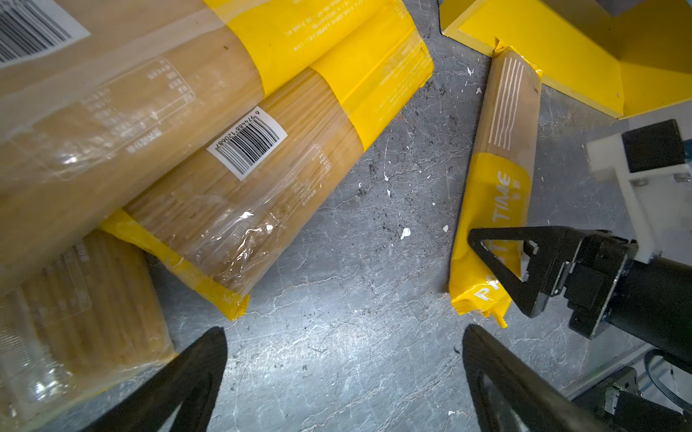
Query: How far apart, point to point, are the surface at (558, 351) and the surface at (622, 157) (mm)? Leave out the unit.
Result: 265
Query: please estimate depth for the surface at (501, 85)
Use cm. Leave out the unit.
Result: 27.2
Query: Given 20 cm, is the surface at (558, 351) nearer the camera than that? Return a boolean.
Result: False
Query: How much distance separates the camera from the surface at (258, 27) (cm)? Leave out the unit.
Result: 12.3
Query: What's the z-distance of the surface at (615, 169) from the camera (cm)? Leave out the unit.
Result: 18.0
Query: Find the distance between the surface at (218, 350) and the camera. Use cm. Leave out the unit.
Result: 9.2
